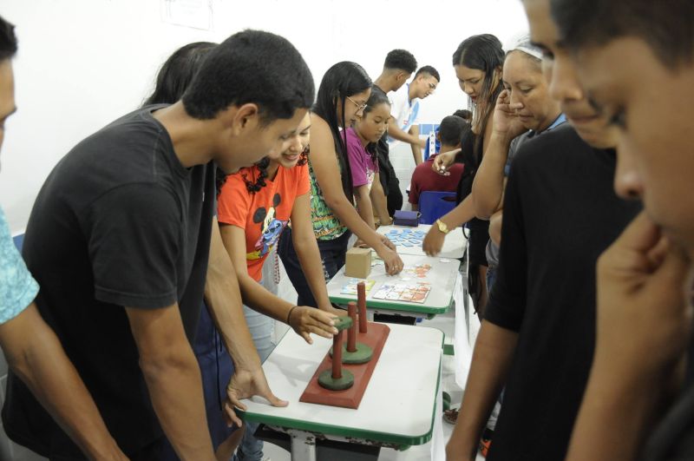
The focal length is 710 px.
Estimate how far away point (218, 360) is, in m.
1.934
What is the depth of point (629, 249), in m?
0.958
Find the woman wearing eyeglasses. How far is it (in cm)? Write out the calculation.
Position in the image: (336, 181)
Edges: (315, 306), (344, 61)
Size in the image = sqrt((344 - 315)^2 + (306 - 61)^2) = 247 px
True size: about 91.8 cm
Distance = focal length * true size / size in the image = 710 * 91.8 / 247 = 263.9 cm
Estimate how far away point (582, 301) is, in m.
1.208
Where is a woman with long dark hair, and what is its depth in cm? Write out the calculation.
Position in the image: (482, 104)
Edges: (477, 310), (482, 34)
Size in the image = sqrt((482 - 477)^2 + (310 - 34)^2) = 276 px
True size: about 108.4 cm
Distance = focal length * true size / size in the image = 710 * 108.4 / 276 = 278.9 cm
